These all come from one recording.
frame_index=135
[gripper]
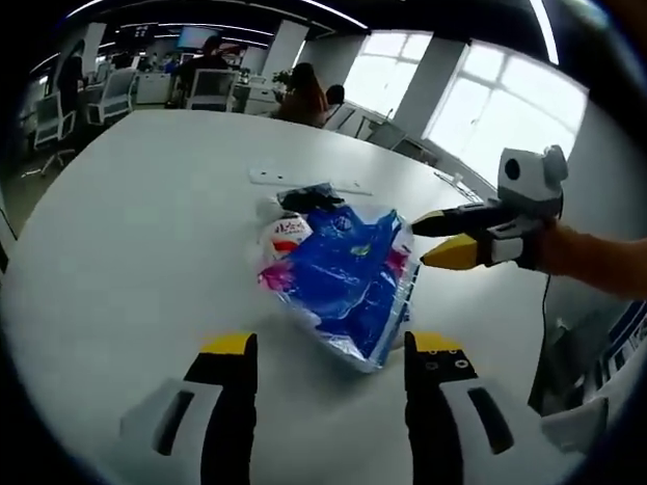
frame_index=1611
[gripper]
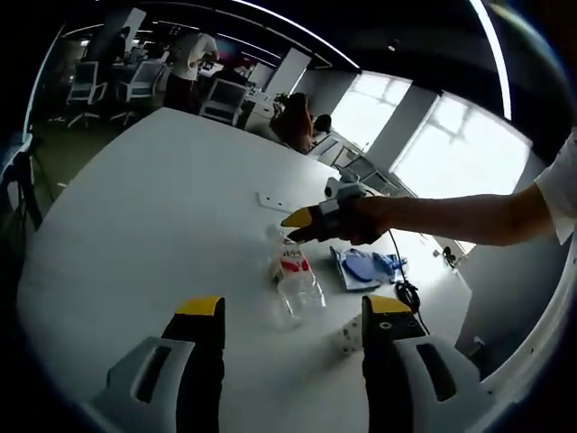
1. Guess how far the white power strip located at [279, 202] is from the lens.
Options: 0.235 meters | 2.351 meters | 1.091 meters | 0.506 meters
0.506 meters
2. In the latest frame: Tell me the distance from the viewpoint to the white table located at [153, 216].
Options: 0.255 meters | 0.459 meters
0.255 meters
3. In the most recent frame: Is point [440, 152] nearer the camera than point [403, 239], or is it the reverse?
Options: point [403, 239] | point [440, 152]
point [403, 239]
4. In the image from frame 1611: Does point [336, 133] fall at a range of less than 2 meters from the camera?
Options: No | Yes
No
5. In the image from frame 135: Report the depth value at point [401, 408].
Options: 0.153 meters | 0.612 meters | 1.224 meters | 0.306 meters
0.153 meters
